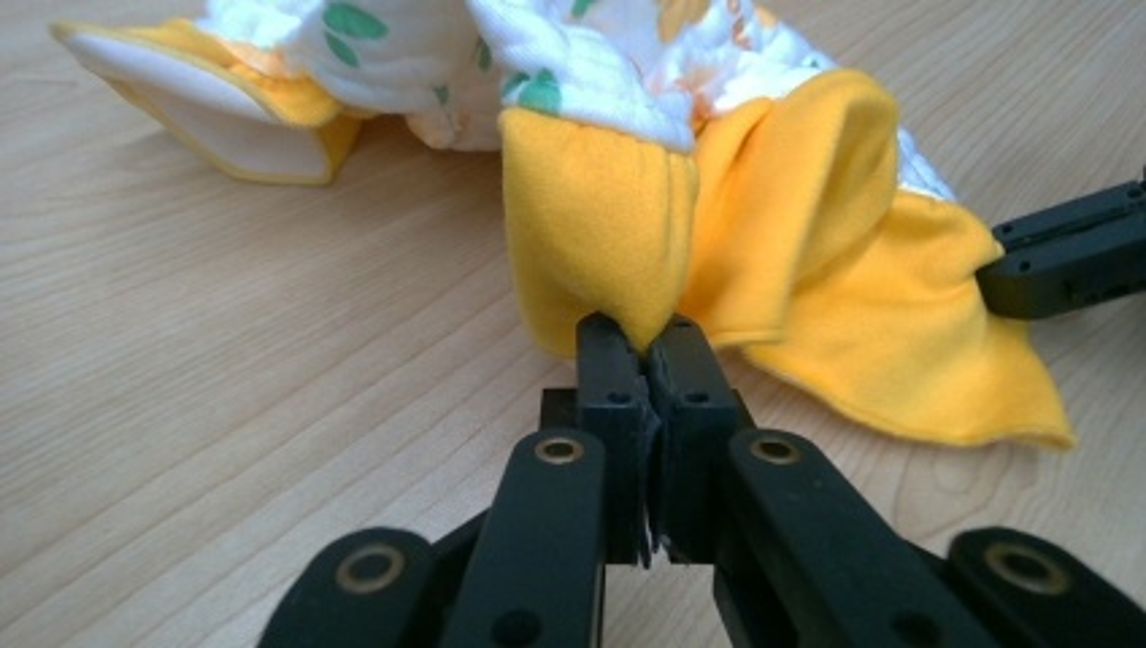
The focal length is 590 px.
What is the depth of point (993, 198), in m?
0.213
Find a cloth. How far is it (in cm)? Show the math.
Location: (731, 195)
Opposite edges: (57, 35), (990, 259)
Apparent size = sqrt((990 - 57)^2 + (259 - 35)^2) = 960 px
Real size ≈ 25.2 cm
Depth = focal length * real size / apparent size = 590 * 25.2 / 960 = 15.5 cm
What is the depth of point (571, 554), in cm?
5.5
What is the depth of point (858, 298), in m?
0.159
